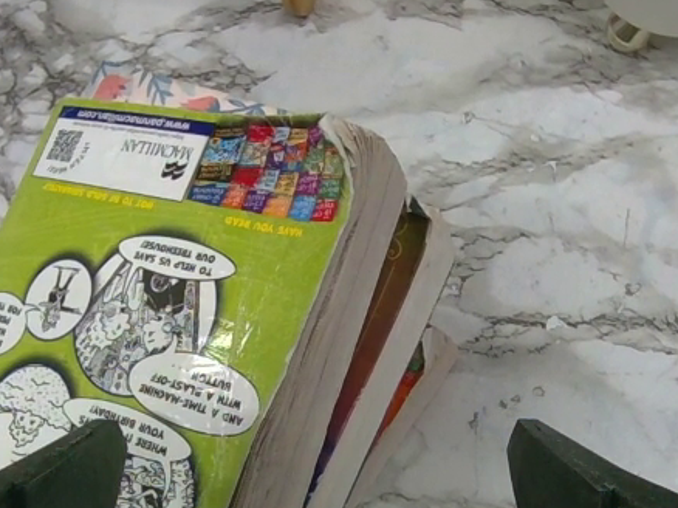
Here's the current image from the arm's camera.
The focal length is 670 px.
Query: Measure how far the lime green book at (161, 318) is from the gripper's fingertips. Report lengths in cm. Tell me briefly.
Result: 6.8 centimetres.
